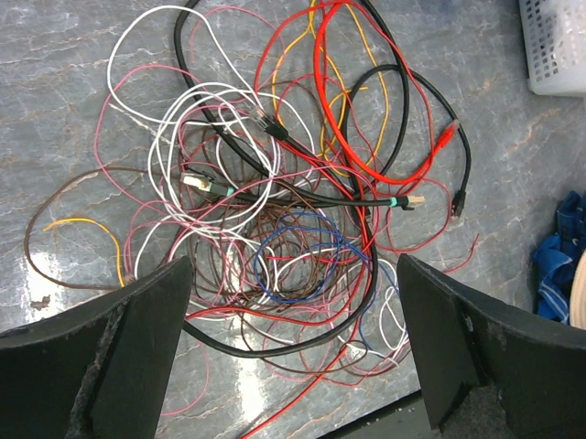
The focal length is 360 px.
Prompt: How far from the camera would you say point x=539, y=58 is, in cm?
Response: Looks like 52 centimetres.

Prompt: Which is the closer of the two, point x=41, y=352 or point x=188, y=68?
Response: Point x=41, y=352, it seems.

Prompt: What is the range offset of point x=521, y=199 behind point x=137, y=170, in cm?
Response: 23 centimetres.

